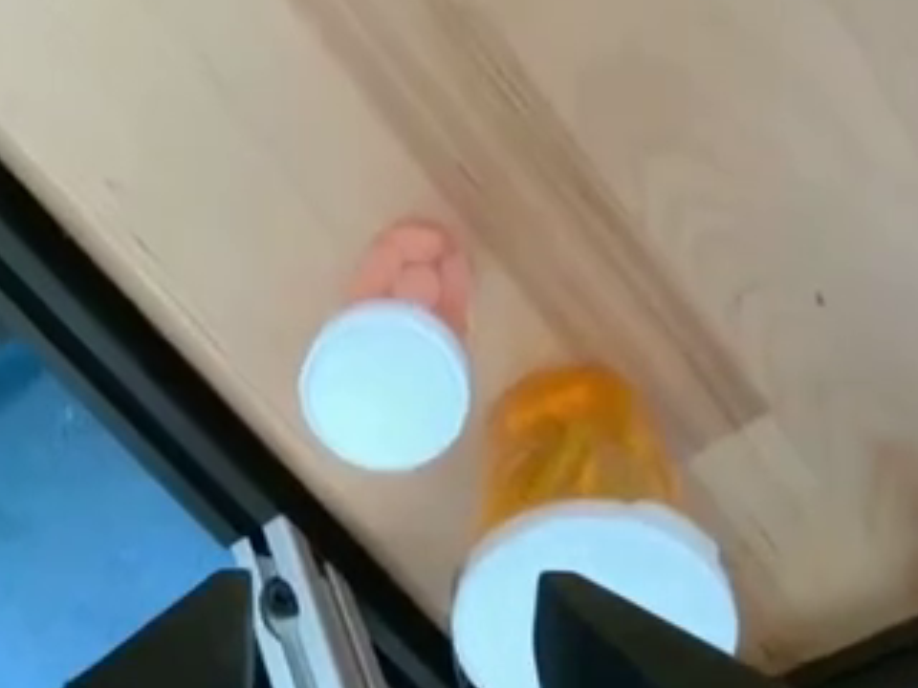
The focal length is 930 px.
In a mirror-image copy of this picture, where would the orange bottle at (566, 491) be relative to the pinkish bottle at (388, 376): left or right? left
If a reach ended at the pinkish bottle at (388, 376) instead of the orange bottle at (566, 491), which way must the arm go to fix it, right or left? right
